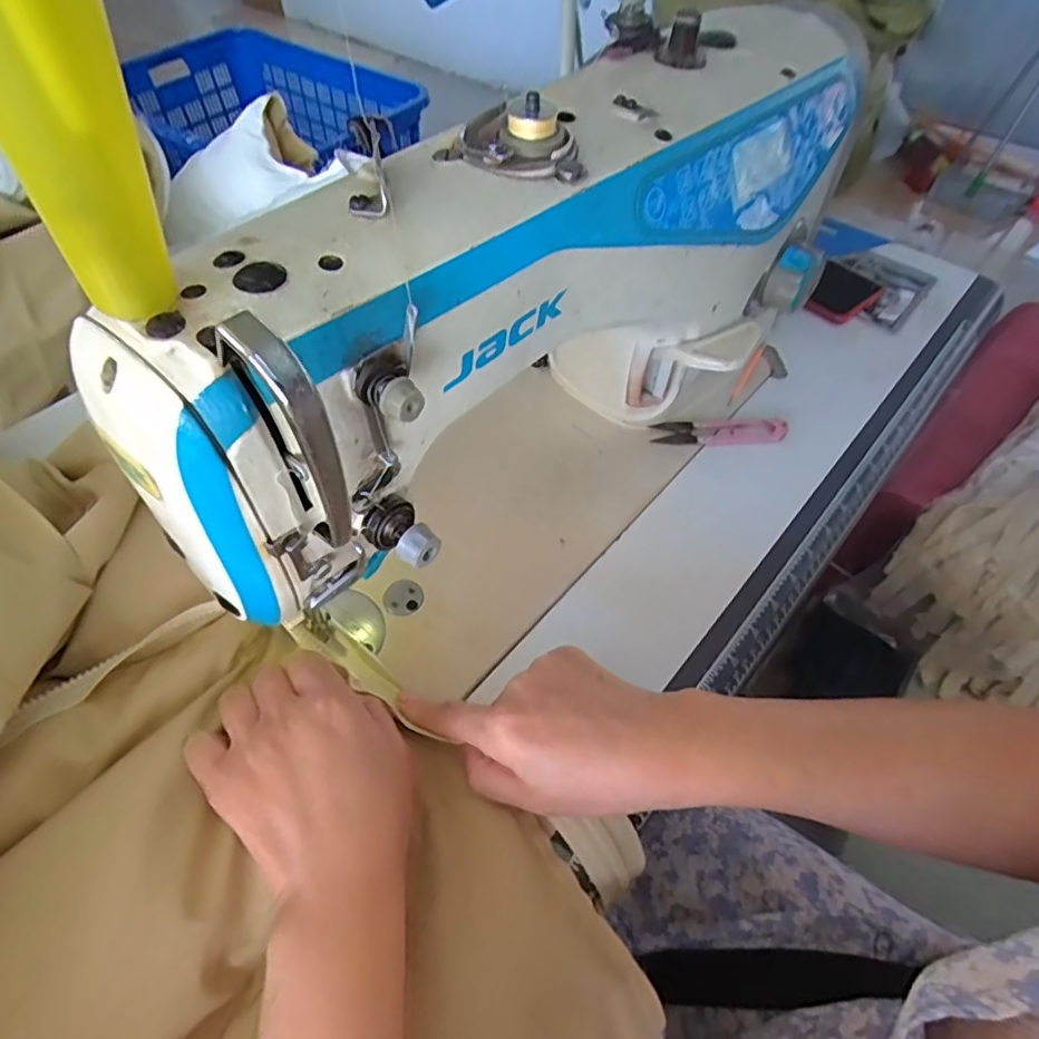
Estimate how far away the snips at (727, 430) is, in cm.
48.4
